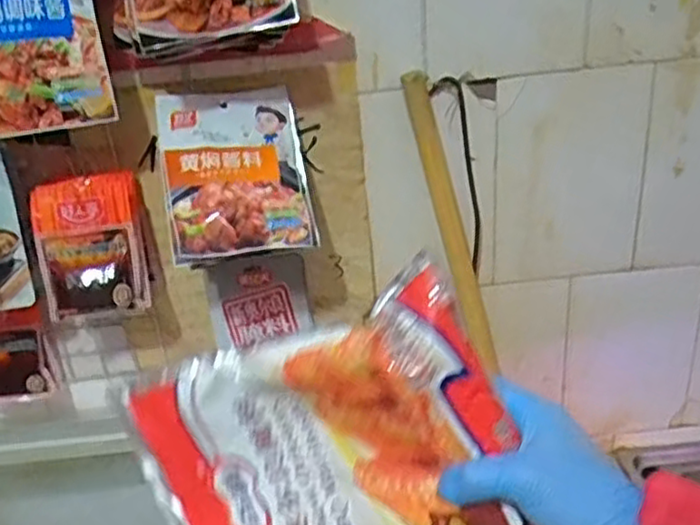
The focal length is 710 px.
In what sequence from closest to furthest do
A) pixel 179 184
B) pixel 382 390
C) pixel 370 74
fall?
1. pixel 382 390
2. pixel 179 184
3. pixel 370 74

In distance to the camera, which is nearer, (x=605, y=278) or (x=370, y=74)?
(x=370, y=74)

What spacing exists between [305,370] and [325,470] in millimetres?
72

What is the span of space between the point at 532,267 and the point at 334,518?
2.058 feet

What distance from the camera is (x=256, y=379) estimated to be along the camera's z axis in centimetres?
47.5

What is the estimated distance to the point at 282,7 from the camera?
731 millimetres

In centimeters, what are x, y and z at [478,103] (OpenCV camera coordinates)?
(16.2, -20.1, 90.6)

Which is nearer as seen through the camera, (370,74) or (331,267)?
(370,74)

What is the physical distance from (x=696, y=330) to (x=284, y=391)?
2.916 ft

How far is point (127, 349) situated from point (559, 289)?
633 mm

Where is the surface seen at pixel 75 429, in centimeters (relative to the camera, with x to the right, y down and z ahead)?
(-40.5, 24.6, 102.2)

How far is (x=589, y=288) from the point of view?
105.5cm

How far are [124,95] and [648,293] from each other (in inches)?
31.02

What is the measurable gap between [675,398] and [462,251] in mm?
543

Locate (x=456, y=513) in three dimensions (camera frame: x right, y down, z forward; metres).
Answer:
(0.066, 0.157, 0.447)

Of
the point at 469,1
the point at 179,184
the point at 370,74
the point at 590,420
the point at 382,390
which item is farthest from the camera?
the point at 590,420

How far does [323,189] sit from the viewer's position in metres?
0.929

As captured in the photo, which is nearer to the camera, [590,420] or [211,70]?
[211,70]

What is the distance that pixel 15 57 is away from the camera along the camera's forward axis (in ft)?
2.407

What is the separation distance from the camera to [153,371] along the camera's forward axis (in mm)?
1028

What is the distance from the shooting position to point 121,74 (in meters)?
0.853

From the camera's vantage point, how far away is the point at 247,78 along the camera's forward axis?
2.941ft

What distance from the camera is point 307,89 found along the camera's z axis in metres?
0.874
